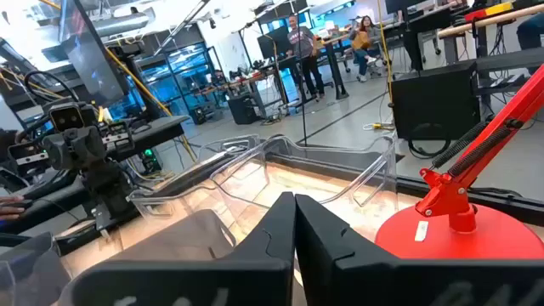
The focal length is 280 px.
Query: For the surface at (x=422, y=31) and the surface at (x=495, y=20), whose distance to the camera is larger? Use a full sentence.
Result: Of the surface at (x=422, y=31) and the surface at (x=495, y=20), the one with the larger depth is the surface at (x=422, y=31).
Query: For the surface at (x=274, y=233) and the surface at (x=508, y=130), whose distance to the camera is larger? Use a full sentence.
Result: Of the surface at (x=274, y=233) and the surface at (x=508, y=130), the one with the larger depth is the surface at (x=508, y=130).
Query: For the surface at (x=208, y=110) and the surface at (x=511, y=200), whose distance to the camera is larger? Use a full sentence.
Result: Of the surface at (x=208, y=110) and the surface at (x=511, y=200), the one with the larger depth is the surface at (x=208, y=110).
Query: Please verify whether the lens is less than 3 m from the surface at (x=331, y=18).
Result: No.
